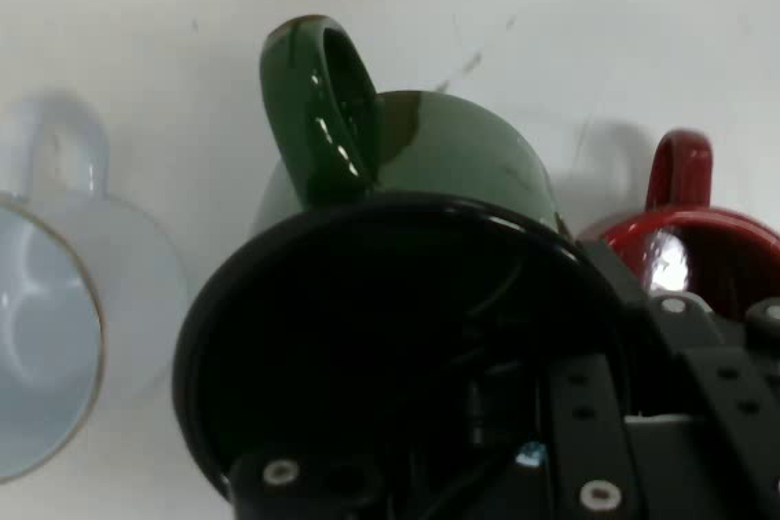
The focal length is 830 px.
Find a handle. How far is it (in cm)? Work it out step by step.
Pixel: (683, 156)
Opposite edges: (677, 204), (682, 130)
Size in the image = √((682 - 677)² + (204 - 130)²) = 74 px
Real size ≈ 3.1 cm
Distance = focal length · real size / size in the image = 830 · 3.1 / 74 = 34.8 cm
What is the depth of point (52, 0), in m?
0.391
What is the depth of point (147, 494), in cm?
39.1
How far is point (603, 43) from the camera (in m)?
0.379
